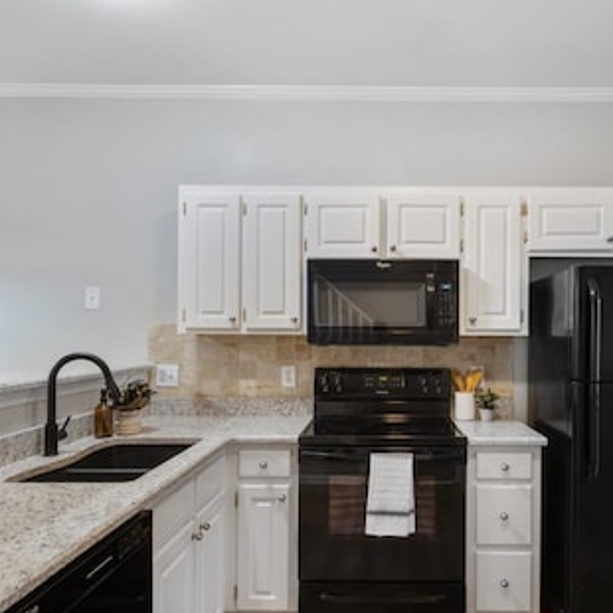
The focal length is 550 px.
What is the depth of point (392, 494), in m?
2.365
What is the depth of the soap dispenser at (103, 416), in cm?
231.2
